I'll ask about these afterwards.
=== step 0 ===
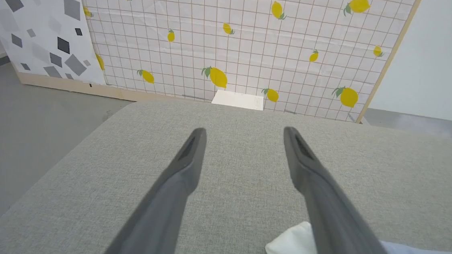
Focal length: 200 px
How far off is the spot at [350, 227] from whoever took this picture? The depth is 6.5 centimetres.
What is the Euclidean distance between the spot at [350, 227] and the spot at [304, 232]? Around 15.6 centimetres, point to point.
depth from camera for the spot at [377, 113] 105.2 centimetres, roughly.
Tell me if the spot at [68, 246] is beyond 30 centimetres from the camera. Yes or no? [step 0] no
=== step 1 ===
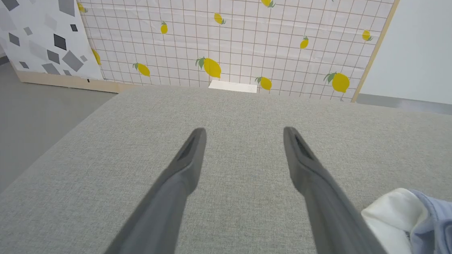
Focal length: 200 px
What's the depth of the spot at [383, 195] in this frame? Roughly 21.0 centimetres.
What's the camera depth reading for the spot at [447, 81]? Its depth is about 93.4 centimetres.
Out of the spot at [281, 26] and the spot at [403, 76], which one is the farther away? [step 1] The spot at [403, 76] is further.
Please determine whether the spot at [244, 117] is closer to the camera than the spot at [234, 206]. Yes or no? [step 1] no
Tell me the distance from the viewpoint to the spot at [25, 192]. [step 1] Approximately 22.7 centimetres.
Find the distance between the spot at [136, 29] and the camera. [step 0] Its depth is about 83.2 centimetres.
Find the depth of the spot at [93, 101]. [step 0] Roughly 107.7 centimetres from the viewpoint.
